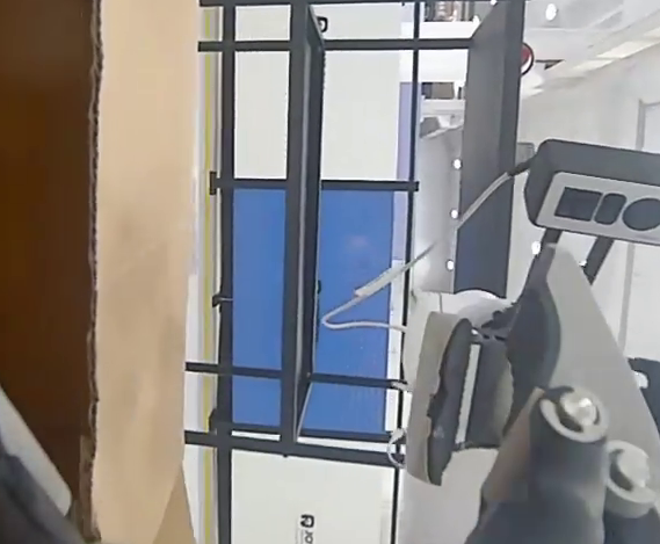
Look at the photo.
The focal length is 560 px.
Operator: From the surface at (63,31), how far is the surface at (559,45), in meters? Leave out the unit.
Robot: 6.61
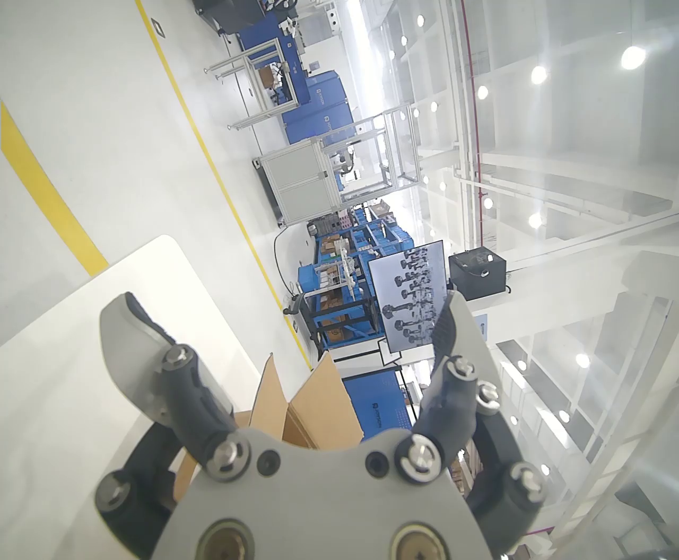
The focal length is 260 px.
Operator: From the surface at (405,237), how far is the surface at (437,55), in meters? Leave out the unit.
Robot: 5.52
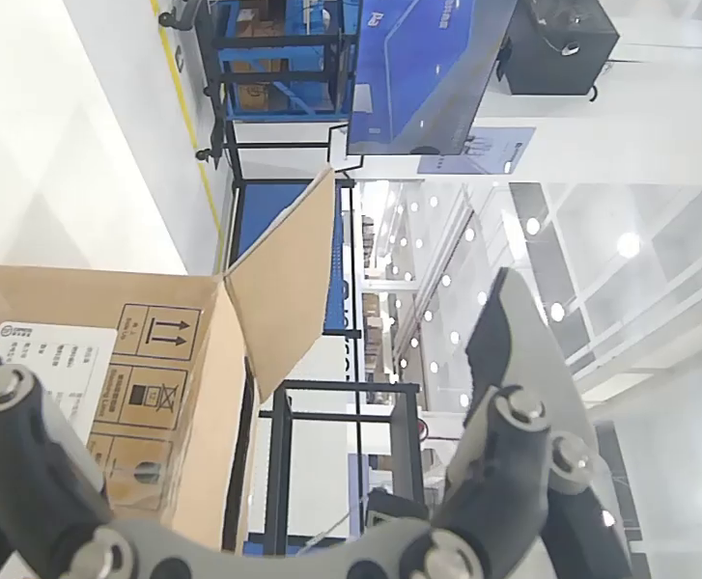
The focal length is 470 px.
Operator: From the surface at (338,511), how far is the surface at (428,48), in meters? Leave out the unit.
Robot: 2.94
